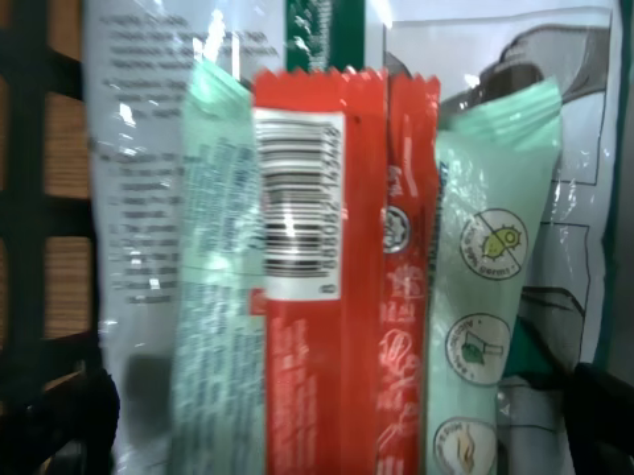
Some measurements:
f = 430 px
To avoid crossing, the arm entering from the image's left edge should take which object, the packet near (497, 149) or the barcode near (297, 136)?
The barcode.
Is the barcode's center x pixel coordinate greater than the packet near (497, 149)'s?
No.
